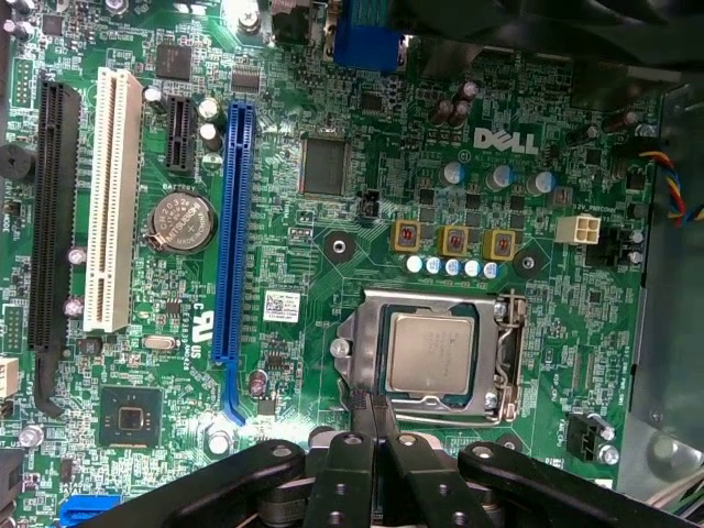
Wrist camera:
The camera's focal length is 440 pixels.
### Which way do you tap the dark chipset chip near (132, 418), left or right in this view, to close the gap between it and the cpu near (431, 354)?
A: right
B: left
A

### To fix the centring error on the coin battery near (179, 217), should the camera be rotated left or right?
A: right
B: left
B

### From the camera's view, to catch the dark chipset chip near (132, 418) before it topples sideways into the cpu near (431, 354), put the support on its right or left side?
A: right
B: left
A

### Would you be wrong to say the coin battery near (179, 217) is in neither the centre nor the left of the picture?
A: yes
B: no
A

